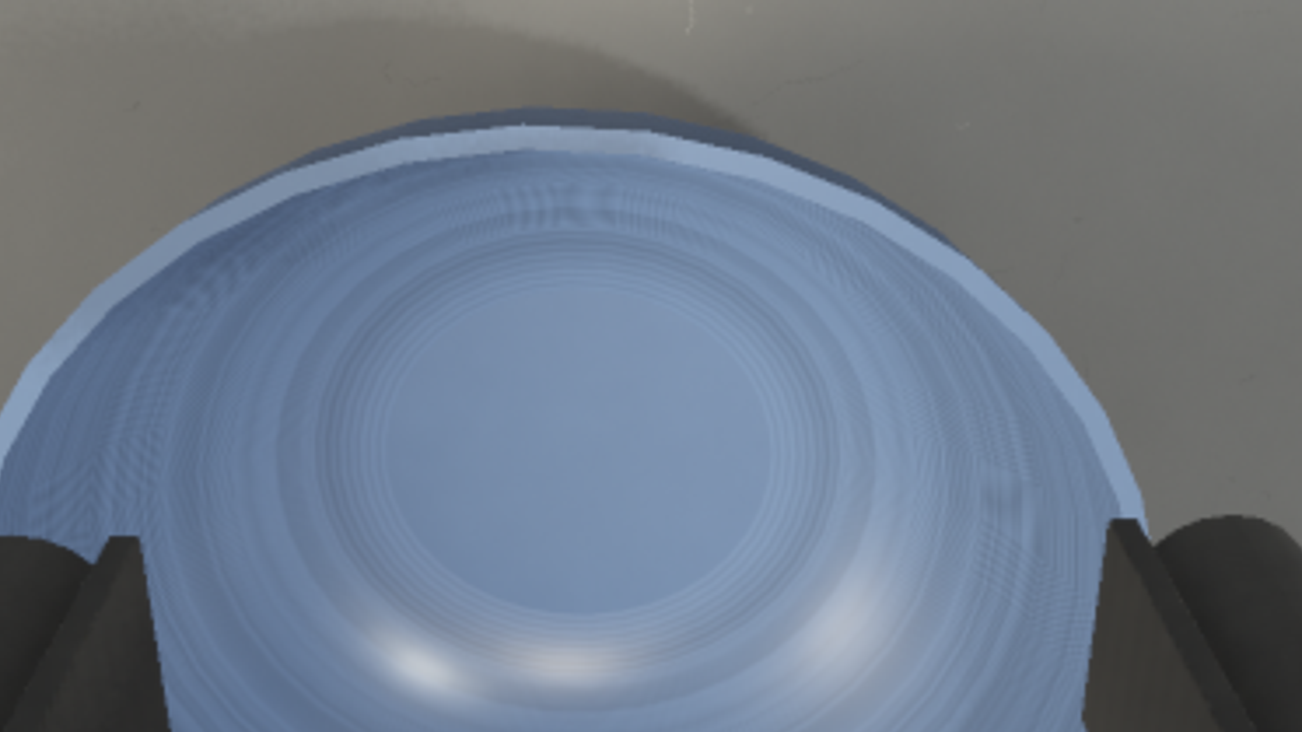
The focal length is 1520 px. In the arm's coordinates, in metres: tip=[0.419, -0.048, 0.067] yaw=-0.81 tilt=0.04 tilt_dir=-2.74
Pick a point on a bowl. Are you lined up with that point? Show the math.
Bowl: at (582, 541)
Where the gripper would land: (636, 141)
Error right in the image ≈ -0.010 m
Error up in the image ≈ -0.096 m
Image right, in the arm's axes = (cos(yaw), sin(yaw)) = (cos(-0.81), sin(-0.81)) = (0.689, -0.724)
Image up, in the arm's axes = (-sin(yaw), cos(yaw)) = (0.724, 0.689)
Move = error right × image right + error up × image up = -0.010 × (0.689, -0.724) + (-0.096) × (0.724, 0.689) = (-0.076, -0.059) m
Target = tip + move = (0.419, -0.048) + (-0.076, -0.059) = (0.343, -0.107) m
Length of the move = √((-0.076)² + (-0.059)²) = 0.096 m
Lined up (within 0.02 m)? 0.096 ≥ 0.02, so no
